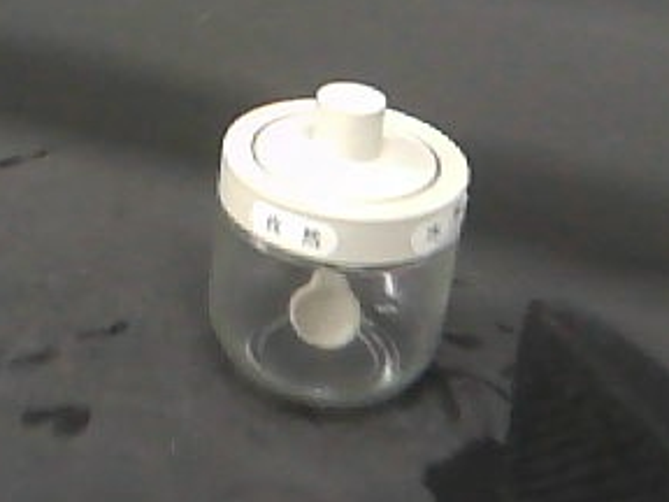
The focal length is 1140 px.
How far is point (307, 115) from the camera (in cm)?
39.8
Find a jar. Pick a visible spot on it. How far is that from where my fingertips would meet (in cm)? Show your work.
Where the fingertips would meet: at (218, 393), depth ≈ 12.0 cm
Jar: at (342, 191), depth ≈ 35.4 cm
Ahead = object depth − fingertip depth = 35.4 − 12.0 = 23.4 cm
Right of the fingertips ≈ 3.9 cm
Down from the fingertips ≈ -0.4 cm
Straight-line distance = √(ahead² + right² + down²) = √(23.4² + 3.9² + (-0.4)²) = 23.7 cm
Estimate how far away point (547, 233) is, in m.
0.493
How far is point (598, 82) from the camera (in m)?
0.640
